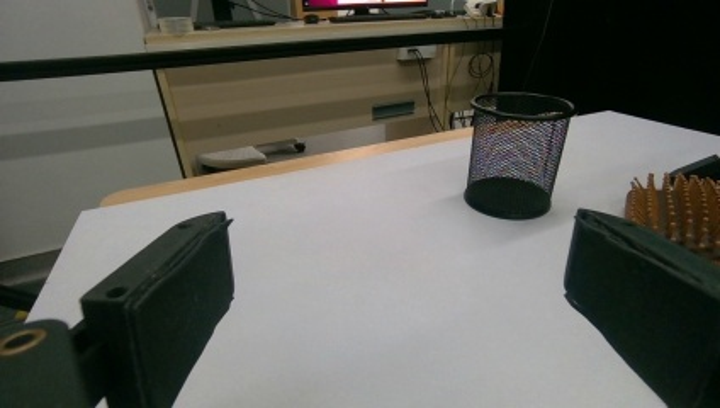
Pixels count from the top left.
- What is the depth value of point (x=34, y=170) (cm)?
- about 116.7cm
- the camera and the hairbrush at (x=680, y=208) less than 50cm apart?
- yes
- Between point (x=252, y=344) and point (x=245, y=196), which is further from where the shot was taken?
- point (x=245, y=196)
